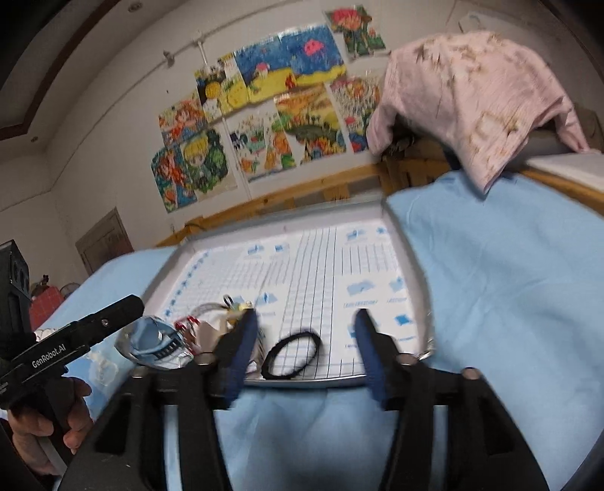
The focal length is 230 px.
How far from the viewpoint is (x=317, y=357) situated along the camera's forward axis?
0.567ft

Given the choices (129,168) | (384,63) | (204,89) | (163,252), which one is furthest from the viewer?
(129,168)

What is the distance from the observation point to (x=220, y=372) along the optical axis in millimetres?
69

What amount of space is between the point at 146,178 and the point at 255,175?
2.410 feet

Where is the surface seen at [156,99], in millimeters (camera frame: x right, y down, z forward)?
(-874, -924, 933)

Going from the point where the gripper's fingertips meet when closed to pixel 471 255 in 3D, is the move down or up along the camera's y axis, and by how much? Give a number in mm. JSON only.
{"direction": "up", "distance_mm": 36}

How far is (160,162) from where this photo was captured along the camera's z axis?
109.6 centimetres

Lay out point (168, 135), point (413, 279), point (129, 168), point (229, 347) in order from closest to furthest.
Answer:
point (229, 347) → point (413, 279) → point (168, 135) → point (129, 168)

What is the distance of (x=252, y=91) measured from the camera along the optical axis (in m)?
0.916

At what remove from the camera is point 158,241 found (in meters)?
1.312

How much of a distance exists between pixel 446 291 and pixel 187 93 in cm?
140.7

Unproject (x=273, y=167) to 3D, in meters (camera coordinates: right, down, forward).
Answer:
(-0.148, -0.430, 1.072)

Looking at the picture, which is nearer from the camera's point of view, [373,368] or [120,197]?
[373,368]

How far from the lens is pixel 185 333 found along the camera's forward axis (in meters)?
0.205

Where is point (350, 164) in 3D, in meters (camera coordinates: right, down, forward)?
(0.220, -0.434, 1.033)

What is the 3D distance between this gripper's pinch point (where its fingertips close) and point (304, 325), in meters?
0.079

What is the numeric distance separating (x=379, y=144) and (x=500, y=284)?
82.6 cm

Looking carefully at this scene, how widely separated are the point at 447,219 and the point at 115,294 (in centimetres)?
52.1

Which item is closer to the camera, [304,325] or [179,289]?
[304,325]

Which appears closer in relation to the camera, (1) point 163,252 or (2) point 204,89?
(1) point 163,252

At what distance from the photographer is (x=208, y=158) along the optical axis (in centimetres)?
107.5

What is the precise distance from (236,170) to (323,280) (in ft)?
3.367

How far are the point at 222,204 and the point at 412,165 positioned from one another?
36.91 inches

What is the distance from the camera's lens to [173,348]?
211 mm

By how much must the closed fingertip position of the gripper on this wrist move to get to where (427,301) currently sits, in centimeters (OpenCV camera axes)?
(8.9, -0.3, 2.1)

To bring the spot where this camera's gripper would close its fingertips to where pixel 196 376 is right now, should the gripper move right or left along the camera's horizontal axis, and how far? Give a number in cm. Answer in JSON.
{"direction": "left", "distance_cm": 3.7}

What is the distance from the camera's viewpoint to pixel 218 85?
905 millimetres
